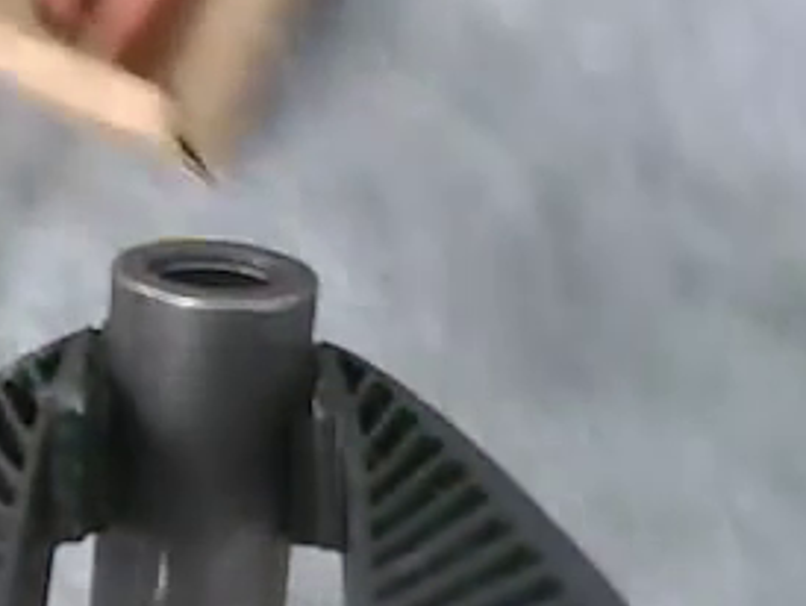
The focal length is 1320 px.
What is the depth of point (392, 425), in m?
0.116
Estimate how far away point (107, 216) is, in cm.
20.6
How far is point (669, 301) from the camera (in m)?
0.193
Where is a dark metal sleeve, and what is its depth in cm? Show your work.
Pixel: (210, 319)
Endpoints: (109, 453), (285, 459)
Apparent size = √((285 − 109)² + (459 − 453)²) = 176 px
True size ≈ 1.6 cm
Distance from the camera = focal length × true size ÷ apparent size = 1320 × 1.6 ÷ 176 = 12.0 cm
